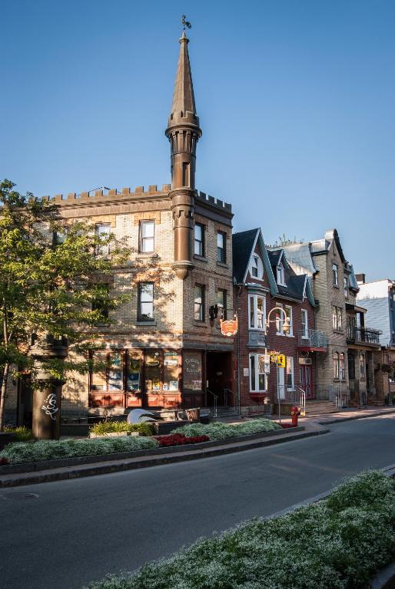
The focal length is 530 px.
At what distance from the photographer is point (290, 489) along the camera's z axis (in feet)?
34.9

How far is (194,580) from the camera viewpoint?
4.65 meters

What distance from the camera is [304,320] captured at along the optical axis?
37.8 m

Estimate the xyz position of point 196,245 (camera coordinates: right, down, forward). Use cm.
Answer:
(-6, -254, 2764)

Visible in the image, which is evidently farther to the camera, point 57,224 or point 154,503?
point 57,224

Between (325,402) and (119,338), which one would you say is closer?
(119,338)

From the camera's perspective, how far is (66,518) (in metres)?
8.41

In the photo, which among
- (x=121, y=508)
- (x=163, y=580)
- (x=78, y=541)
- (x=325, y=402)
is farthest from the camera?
(x=325, y=402)

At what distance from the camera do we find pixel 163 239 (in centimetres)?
2652

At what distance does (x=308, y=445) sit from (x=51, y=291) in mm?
10397

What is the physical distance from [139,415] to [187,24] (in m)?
20.7

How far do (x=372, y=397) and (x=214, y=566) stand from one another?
1828 inches

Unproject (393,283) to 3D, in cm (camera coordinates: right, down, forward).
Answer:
(2109, -120, 5712)

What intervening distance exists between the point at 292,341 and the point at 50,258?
2044 cm

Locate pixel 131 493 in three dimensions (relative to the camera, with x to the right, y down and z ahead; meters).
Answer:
(-1.30, 3.90, 10.40)

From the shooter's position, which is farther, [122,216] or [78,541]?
[122,216]

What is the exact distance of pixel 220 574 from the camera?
15.5ft

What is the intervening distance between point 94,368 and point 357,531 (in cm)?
1625

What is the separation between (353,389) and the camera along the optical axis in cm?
4412

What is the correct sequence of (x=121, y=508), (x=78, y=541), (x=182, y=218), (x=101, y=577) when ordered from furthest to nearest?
(x=182, y=218) → (x=121, y=508) → (x=78, y=541) → (x=101, y=577)

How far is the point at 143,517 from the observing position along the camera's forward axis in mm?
8508

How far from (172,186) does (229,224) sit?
15.7 feet

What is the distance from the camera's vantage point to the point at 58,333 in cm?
1814
